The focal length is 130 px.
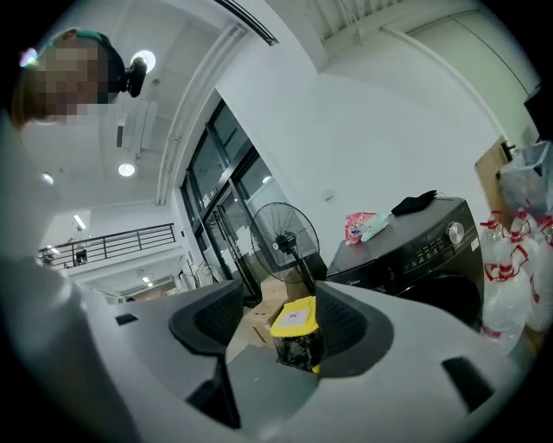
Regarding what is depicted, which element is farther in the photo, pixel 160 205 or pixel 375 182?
pixel 160 205

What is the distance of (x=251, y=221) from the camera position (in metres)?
2.223

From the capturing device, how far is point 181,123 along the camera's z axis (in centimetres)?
246.5

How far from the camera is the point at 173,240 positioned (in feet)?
12.653

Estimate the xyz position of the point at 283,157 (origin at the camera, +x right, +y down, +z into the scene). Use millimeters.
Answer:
(70, -688, 1388)

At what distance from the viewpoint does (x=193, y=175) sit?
3.544m

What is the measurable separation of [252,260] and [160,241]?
3711 mm

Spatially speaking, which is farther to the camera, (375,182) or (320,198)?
(320,198)

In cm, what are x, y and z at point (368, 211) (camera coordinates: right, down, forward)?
(79.4, -6.6, 100.6)

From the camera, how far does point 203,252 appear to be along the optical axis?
11.609 ft

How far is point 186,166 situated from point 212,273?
332.9 centimetres

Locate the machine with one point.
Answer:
[416, 252]

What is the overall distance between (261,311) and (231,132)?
3252 mm

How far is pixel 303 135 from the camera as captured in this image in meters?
1.217

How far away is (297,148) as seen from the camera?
127.8 cm

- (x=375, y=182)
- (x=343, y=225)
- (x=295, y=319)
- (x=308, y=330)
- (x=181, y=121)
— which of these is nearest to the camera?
(x=308, y=330)

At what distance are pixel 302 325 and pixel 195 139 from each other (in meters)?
4.428

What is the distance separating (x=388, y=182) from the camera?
2.877 feet
